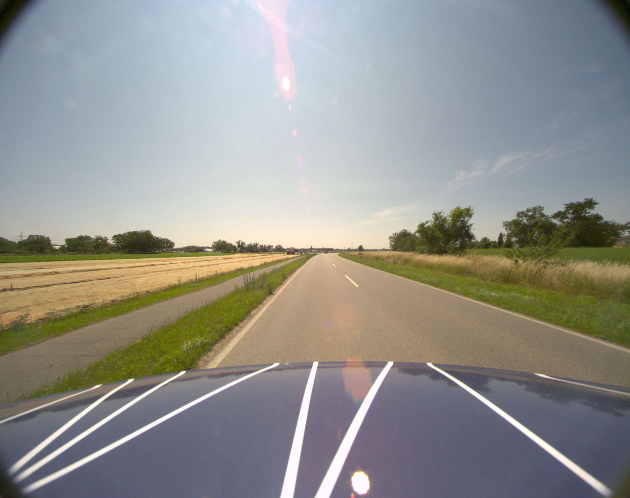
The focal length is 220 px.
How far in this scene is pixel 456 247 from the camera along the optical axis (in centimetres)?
2157

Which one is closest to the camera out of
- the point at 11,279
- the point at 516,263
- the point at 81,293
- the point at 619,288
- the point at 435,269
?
the point at 619,288

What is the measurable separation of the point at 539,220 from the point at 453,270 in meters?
83.2

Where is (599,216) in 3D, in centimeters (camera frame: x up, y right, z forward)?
(810, 6631, 5189)

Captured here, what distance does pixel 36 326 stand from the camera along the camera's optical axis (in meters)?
6.89

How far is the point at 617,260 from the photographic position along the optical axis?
13.0 meters

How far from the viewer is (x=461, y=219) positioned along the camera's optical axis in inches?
877

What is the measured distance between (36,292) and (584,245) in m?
85.4

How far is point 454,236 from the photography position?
75.1 feet

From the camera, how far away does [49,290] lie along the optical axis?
42.4ft

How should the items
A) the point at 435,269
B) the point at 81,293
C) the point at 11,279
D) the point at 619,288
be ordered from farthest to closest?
the point at 11,279 > the point at 435,269 > the point at 81,293 > the point at 619,288

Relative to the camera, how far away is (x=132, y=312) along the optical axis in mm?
7637

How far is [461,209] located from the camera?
2190 cm

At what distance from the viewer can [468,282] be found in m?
10.6

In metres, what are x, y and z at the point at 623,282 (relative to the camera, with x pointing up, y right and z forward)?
(-0.88, 8.71, 6.27)

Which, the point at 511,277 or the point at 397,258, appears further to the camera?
the point at 397,258

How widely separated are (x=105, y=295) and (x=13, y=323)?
4.27 metres

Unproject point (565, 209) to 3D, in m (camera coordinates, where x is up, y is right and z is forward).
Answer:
(9.91, 58.46, 51.93)

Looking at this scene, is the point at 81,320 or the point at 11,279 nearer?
the point at 81,320

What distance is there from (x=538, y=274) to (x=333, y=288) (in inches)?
328

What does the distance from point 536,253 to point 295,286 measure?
10.8m

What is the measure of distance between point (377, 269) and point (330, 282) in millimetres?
8554

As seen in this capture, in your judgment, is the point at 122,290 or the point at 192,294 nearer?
the point at 192,294
